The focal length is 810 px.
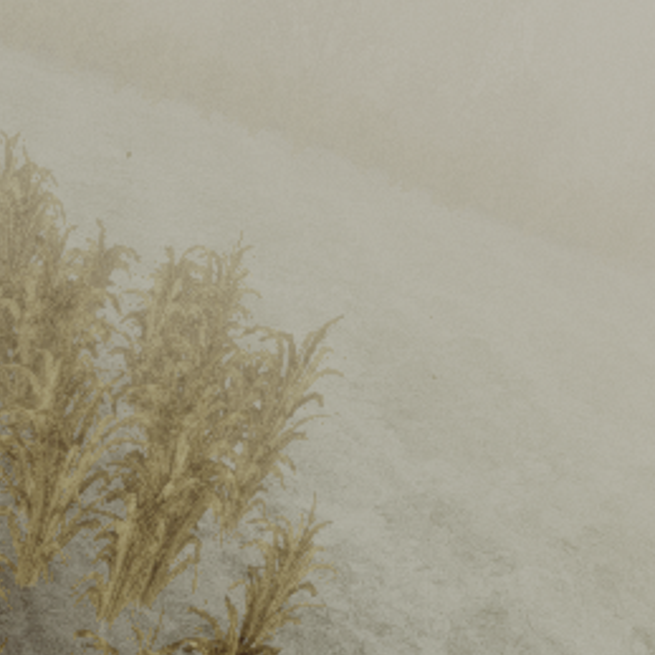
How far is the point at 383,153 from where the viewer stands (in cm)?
2360

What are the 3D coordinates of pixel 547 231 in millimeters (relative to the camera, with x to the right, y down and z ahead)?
(7188, -3085, 26218)

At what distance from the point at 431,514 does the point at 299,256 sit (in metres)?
7.47

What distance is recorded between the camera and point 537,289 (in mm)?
20069

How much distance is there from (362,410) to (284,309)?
279cm

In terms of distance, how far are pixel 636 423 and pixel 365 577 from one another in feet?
28.2

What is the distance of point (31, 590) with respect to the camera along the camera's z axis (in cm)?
629

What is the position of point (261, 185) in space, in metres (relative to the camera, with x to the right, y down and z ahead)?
(-1.50, -3.27, 19.03)

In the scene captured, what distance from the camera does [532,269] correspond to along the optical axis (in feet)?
70.7

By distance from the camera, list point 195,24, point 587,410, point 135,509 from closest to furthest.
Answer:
point 135,509 → point 587,410 → point 195,24

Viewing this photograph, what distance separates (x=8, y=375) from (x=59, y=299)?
45.7 inches

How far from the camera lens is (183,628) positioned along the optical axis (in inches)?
257

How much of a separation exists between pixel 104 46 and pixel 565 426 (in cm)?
1707

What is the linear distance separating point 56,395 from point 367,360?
22.2 ft

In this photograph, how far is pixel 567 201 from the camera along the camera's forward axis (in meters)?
25.5

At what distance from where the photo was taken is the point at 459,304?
16880 millimetres

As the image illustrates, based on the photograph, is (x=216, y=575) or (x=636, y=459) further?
(x=636, y=459)

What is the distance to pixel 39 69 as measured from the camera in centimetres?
2044

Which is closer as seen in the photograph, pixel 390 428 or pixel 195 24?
pixel 390 428

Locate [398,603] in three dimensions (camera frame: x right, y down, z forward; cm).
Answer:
(70, 270, 781)

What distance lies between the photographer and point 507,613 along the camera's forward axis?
8.32 meters

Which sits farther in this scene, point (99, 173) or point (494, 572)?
point (99, 173)

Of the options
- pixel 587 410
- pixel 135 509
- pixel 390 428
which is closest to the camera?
pixel 135 509
